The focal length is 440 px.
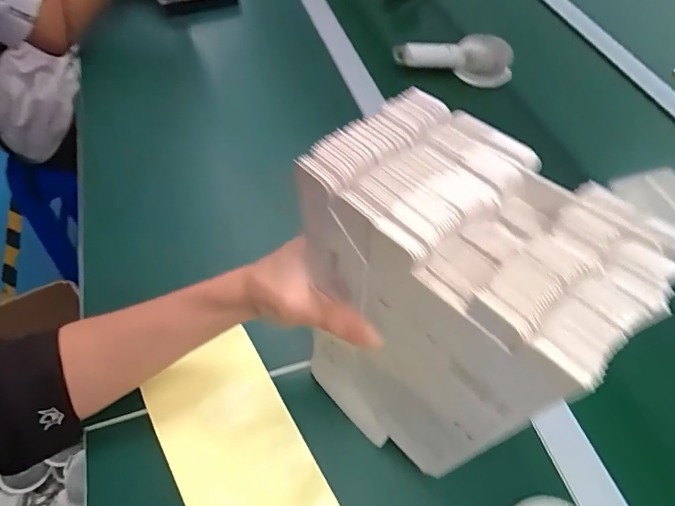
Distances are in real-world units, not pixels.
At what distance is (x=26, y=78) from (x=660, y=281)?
1.029 m

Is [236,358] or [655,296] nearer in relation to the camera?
[655,296]

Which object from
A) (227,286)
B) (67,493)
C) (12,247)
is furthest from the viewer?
(12,247)

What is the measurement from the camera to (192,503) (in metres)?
0.373

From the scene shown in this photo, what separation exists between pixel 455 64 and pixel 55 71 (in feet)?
2.340

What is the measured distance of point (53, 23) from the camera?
0.653 meters

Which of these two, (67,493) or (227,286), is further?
(67,493)

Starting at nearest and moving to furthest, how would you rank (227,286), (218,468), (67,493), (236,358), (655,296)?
(655,296)
(227,286)
(218,468)
(236,358)
(67,493)

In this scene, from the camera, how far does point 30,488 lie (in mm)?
802

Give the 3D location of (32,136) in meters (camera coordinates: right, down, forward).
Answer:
(-0.590, -0.225, 0.840)

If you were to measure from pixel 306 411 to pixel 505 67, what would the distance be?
23.64 inches

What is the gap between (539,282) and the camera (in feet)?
0.552

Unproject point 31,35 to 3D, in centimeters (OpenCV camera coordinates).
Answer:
(-47.0, -33.5, 66.8)

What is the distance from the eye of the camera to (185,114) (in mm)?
1008

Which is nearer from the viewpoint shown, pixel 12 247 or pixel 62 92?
pixel 62 92

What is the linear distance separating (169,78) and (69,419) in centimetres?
75.0

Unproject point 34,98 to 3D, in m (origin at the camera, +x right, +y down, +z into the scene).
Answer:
(-0.569, -0.290, 0.816)

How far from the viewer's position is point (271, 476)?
39.0 centimetres

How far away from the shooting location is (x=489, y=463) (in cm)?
38.4

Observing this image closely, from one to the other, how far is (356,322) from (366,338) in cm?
1.1

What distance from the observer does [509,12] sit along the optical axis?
102.2cm

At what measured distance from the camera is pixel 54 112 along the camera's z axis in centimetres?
82.6

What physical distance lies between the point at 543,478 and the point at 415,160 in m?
0.319
